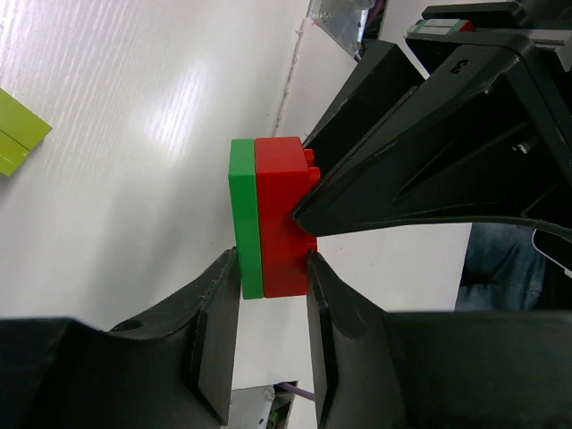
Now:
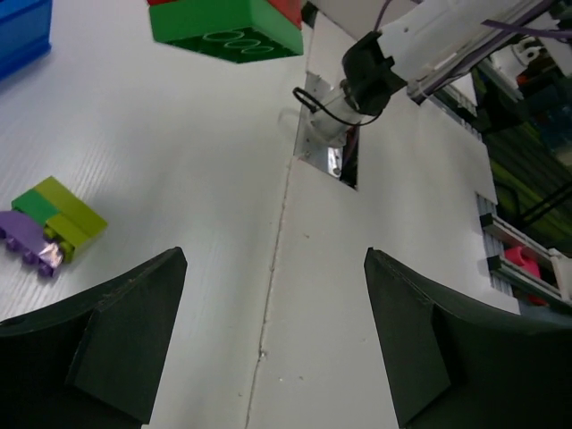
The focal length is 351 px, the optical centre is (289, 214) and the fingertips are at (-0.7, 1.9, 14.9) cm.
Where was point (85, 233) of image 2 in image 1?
[23, 147]
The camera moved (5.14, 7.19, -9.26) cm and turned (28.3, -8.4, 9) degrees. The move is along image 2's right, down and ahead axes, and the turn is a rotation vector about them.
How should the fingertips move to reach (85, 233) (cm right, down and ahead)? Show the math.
In image 1: (23, 147)
Lens distortion: small
Without the rotation = (23, 147) rotated by (-28.3, 8.4, -9) degrees = (91, 360)
Disparity in y = 360 - 233 = 127 px
Pixels from centre = 360 - 214 = 146 px
Depth = (focal length * move down - pixels from centre * move ahead) / disparity = (351 * 7.19 - 146 * (-9.26)) / 127 = (2523.69 - (-1351.96)) / 127 = 3875.65 / 127 = 30.5 cm
Right of the camera ~ -17.9 cm
Down from the camera ~ 1.6 cm
Offset = (right, down, depth) - fingertips = (-17.9, 1.6, 30.5) - (-0.7, 1.9, 14.9) = (-17.2, -0.3, 15.6) cm
Is that point where the fingertips would close? no
